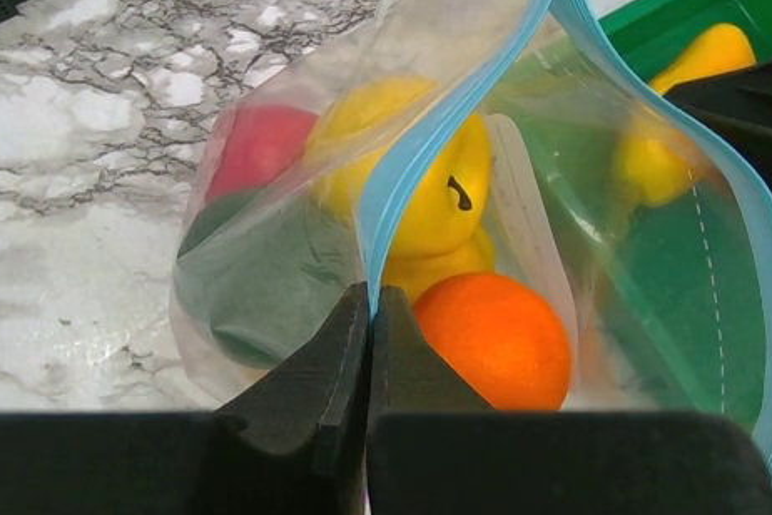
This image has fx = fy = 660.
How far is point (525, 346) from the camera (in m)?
0.257
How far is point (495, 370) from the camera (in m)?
0.253
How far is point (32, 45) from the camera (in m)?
0.361
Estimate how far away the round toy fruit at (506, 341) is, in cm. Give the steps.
Actual span ≈ 6.6 cm
Edge pixels: (445, 280), (563, 398)
Span in pixels = sqrt((563 - 445)^2 + (398 - 280)^2) = 167 px
Depth = focal length * actual span / span in pixels = 660 * 6.6 / 167 = 26.1 cm
